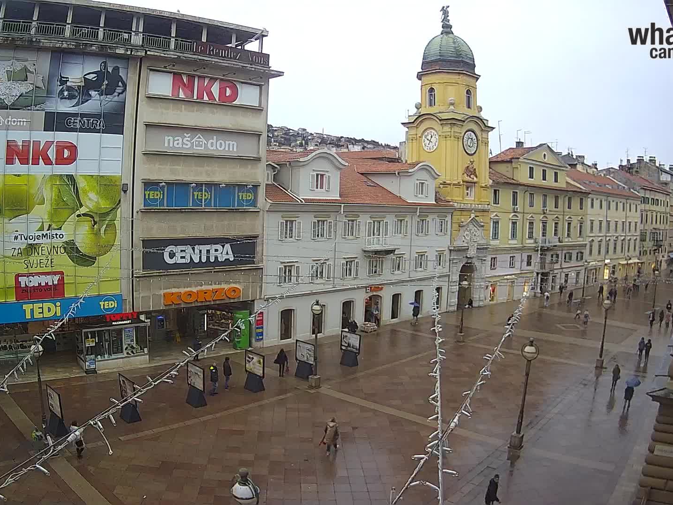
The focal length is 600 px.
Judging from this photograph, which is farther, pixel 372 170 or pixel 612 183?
pixel 612 183

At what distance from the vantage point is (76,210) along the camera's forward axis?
85.1 feet

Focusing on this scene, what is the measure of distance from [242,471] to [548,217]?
52.7 metres

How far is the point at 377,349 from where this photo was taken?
3355 centimetres

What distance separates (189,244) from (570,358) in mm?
21272

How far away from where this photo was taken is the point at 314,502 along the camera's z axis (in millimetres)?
16101

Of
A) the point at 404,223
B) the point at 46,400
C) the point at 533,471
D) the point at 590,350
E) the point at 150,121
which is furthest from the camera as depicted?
the point at 404,223

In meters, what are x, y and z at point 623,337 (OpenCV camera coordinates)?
(18.56, 5.52, 39.65)

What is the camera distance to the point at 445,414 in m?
23.2

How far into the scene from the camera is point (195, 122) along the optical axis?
28.8m

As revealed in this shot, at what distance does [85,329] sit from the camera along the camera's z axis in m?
26.6

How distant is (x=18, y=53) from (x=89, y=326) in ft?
40.6

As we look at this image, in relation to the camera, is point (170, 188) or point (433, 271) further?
point (433, 271)

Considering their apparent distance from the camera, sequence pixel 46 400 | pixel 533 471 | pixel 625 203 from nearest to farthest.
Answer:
pixel 533 471 < pixel 46 400 < pixel 625 203

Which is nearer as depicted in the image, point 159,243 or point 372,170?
point 159,243

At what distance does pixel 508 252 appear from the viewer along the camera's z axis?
52624 millimetres

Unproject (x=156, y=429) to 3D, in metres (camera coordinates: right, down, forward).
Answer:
(-6.33, 6.21, 20.59)

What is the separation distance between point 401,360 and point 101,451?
16619 mm

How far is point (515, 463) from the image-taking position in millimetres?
19012

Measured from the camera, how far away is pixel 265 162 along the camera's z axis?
31.8 metres

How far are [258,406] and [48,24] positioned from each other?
18.4m

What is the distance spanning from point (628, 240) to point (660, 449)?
68122 mm

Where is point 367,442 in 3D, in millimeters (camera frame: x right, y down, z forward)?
(1040, 6432, 20245)
